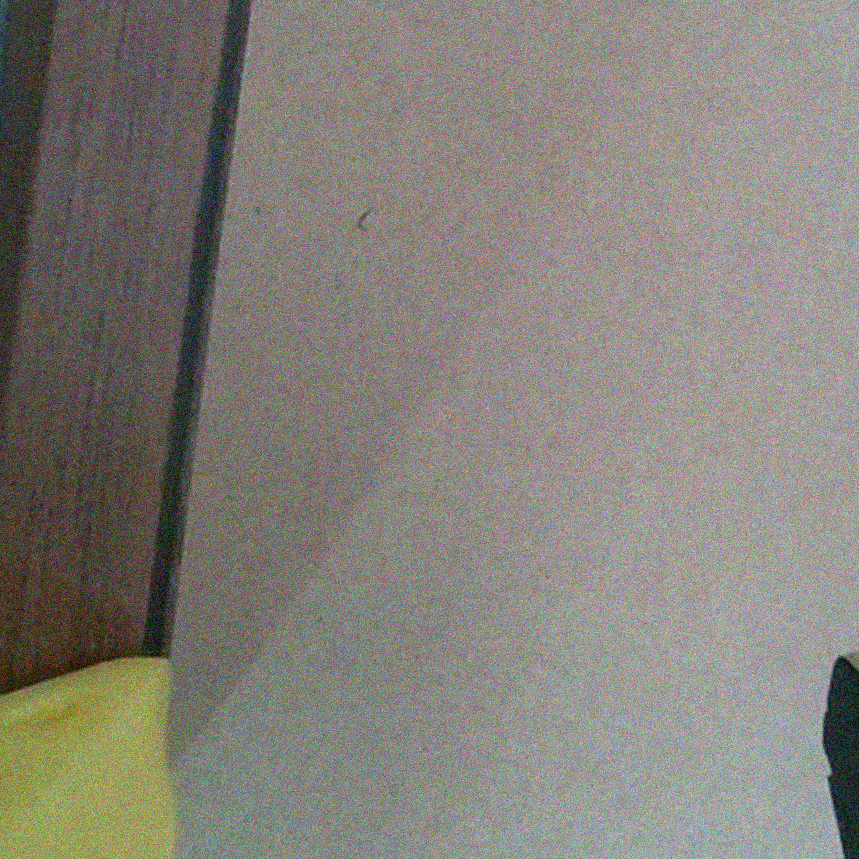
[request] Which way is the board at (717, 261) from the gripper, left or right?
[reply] Right
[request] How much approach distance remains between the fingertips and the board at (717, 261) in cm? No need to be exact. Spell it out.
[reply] Nine centimetres
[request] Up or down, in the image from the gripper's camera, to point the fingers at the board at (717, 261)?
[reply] Up
